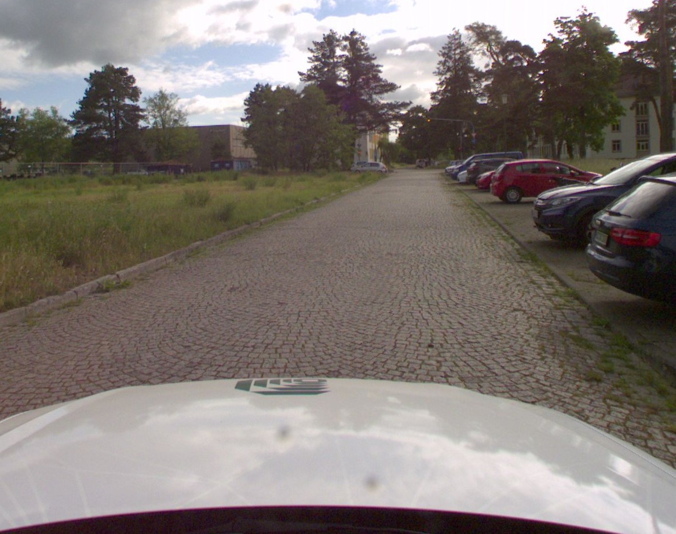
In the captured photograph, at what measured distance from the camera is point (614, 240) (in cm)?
580

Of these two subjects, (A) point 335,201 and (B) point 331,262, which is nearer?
(B) point 331,262

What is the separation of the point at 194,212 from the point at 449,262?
23.8 feet

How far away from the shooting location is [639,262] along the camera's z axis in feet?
18.5

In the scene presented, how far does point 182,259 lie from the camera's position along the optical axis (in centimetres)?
971

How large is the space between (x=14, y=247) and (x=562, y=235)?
901cm

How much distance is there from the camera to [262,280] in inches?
299

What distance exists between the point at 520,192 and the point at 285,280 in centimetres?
1441

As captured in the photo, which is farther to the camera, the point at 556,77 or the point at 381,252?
the point at 556,77

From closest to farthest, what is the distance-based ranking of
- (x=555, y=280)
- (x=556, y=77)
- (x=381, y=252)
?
(x=555, y=280) → (x=381, y=252) → (x=556, y=77)

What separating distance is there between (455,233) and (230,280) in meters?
5.91

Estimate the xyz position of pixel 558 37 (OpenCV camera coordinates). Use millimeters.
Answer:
(27038, -28145, 69376)

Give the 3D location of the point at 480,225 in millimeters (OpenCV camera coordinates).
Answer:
(3312, -1050, 13952)

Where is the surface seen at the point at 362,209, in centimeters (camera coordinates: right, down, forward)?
(67, -180, 1777)

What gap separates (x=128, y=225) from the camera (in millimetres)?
10224

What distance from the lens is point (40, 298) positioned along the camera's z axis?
6.58 m

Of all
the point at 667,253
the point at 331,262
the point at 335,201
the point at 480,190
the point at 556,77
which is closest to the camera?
the point at 667,253

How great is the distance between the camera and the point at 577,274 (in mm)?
8009

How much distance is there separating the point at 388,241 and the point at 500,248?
194cm

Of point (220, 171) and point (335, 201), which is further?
point (220, 171)

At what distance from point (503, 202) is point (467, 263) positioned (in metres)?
12.7

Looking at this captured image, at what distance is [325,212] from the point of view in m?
18.2

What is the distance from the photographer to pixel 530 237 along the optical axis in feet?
37.7
